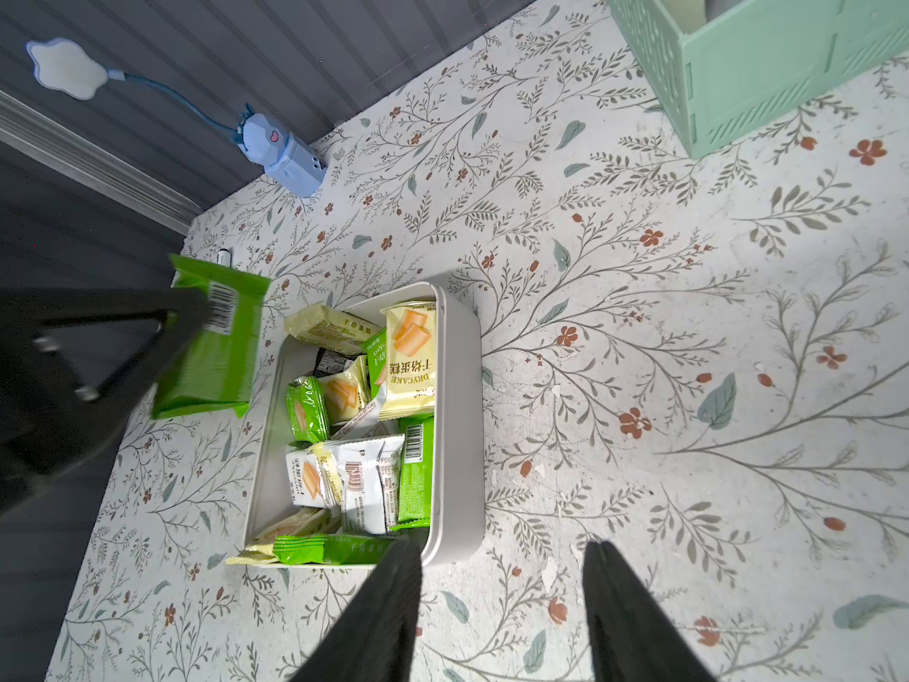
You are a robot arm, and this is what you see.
Would you need to add to the green packet at pixel (208, 381)'s x-coordinate to reach the centre's x?
Options: no | yes
yes
Hit the green packet at pixel (208, 381) from its left side, as seen in the image: would it move toward the picture's middle?
Options: no | yes
yes
